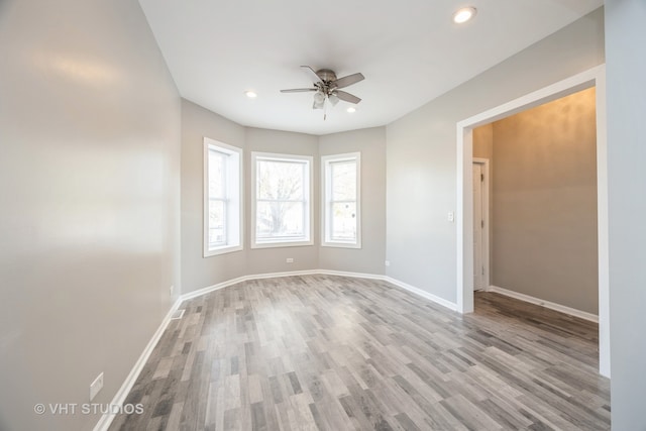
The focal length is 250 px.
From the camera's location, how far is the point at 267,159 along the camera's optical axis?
486 cm

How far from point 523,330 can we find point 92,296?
374cm

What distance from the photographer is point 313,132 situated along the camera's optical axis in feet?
16.4

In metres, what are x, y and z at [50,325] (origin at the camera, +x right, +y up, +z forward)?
(-1.15, -0.47, 1.06)

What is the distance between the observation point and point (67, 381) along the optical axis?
3.78 feet

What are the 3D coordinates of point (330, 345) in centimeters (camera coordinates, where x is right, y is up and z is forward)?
(7, -125, 240)

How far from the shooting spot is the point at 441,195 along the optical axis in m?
3.46

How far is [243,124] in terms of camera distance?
4574 millimetres

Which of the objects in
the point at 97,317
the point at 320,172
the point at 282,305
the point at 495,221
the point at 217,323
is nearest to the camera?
the point at 97,317

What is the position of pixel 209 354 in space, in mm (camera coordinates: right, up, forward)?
(-1020, -1251, 2236)

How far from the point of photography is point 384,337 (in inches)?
100

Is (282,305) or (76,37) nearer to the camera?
(76,37)

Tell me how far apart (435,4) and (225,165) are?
377cm

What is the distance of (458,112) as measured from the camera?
10.4ft

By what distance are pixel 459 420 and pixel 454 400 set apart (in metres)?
0.17

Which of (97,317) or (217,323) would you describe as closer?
(97,317)

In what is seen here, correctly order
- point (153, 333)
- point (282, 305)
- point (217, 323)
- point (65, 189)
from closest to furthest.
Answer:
1. point (65, 189)
2. point (153, 333)
3. point (217, 323)
4. point (282, 305)

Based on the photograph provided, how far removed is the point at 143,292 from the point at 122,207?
82cm

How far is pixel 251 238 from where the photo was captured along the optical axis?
4695 mm

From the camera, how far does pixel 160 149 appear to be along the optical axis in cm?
254

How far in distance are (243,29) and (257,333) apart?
9.52 ft

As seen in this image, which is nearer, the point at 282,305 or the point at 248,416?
the point at 248,416

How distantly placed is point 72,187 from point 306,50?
2212 millimetres
